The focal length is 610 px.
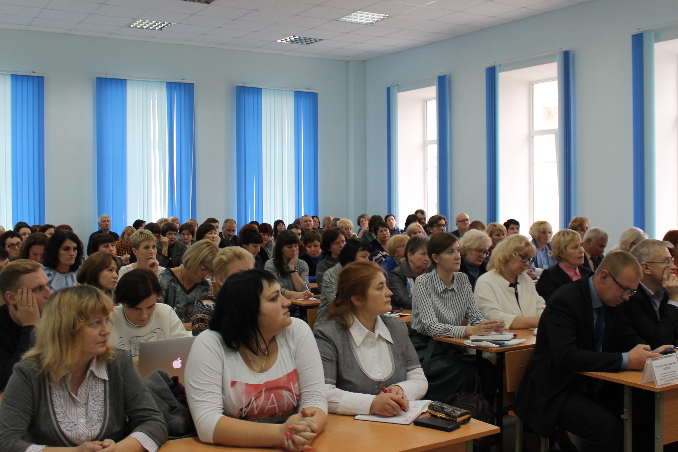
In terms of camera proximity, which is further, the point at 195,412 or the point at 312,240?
the point at 312,240

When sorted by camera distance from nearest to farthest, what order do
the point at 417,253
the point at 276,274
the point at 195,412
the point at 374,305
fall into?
the point at 195,412 → the point at 374,305 → the point at 417,253 → the point at 276,274

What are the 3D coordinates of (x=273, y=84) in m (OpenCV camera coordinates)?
(-1.31, -2.83, 12.14)

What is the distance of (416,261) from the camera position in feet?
16.7

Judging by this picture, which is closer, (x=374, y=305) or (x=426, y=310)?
(x=374, y=305)

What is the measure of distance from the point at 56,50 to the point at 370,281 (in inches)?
369

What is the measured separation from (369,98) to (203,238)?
6.85m

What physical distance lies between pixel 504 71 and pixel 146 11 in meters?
5.72

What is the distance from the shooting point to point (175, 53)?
11184mm

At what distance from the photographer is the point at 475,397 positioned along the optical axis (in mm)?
3318

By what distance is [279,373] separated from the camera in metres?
2.43

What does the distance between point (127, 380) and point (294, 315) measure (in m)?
3.58

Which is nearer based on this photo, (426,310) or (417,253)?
(426,310)

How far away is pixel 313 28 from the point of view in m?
10.3

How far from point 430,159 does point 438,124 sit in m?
1.43

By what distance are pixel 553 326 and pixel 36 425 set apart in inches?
95.7

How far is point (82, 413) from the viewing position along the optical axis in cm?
218

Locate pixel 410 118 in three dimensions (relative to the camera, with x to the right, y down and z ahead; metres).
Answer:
(1.44, -2.17, 12.31)

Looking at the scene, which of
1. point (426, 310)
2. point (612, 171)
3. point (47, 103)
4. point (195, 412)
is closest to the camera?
point (195, 412)

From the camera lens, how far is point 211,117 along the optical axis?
38.0ft

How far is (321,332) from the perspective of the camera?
2918 millimetres

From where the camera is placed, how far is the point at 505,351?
11.8 feet

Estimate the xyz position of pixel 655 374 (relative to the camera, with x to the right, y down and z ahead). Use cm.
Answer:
(149, 70, 293)
